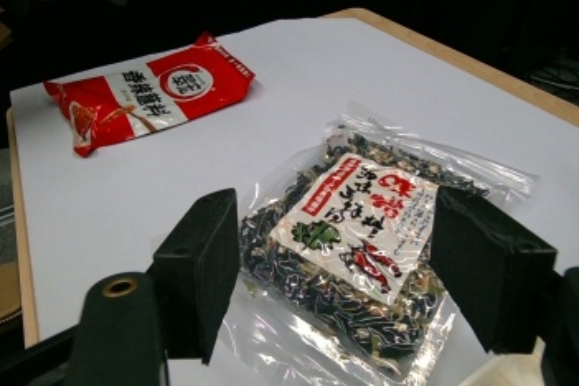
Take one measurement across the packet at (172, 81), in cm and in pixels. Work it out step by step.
Real size ≈ 21.2 cm
Endpoints: (66, 118), (237, 59)
Apparent size = √((237 − 66)² + (118 − 59)²) = 181 px
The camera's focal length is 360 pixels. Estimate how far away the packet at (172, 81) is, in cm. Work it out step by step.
Distance = focal length × real size ÷ apparent size = 360 × 21.2 ÷ 181 = 42.2 cm
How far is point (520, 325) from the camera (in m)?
0.073
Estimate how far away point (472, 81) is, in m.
0.442
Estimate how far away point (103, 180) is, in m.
0.338
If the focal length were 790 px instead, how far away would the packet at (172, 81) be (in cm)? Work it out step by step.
Distance = focal length × real size ÷ apparent size = 790 × 21.2 ÷ 181 = 92.5 cm
